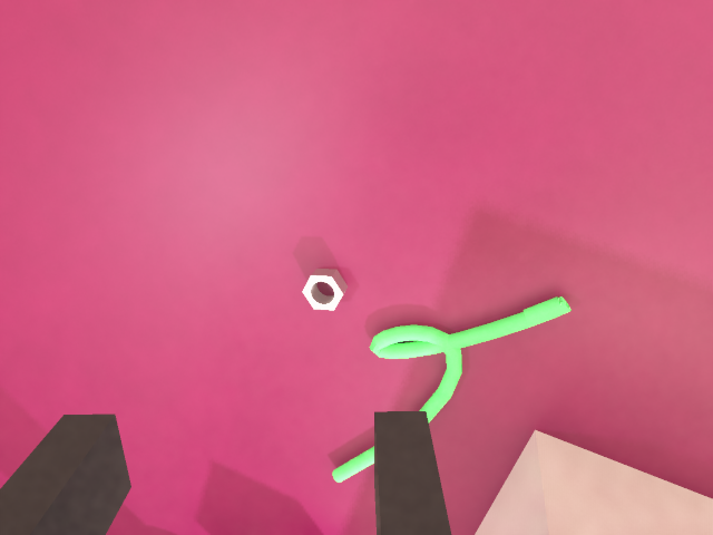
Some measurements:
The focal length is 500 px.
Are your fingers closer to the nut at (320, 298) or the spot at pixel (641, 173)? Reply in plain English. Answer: Weighing the nut at (320, 298) against the spot at pixel (641, 173), the one closer to the hand is the nut at (320, 298).
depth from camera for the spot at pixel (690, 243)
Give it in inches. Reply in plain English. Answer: Looking through the camera, the spot at pixel (690, 243) is about 7 inches away.
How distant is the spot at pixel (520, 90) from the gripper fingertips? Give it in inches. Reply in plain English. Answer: Distance from the fingertips to the spot at pixel (520, 90): 6 inches.
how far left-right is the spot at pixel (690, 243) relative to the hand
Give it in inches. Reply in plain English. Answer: The lateral shift required before the jaws line up with the spot at pixel (690, 243) is 6 inches right.
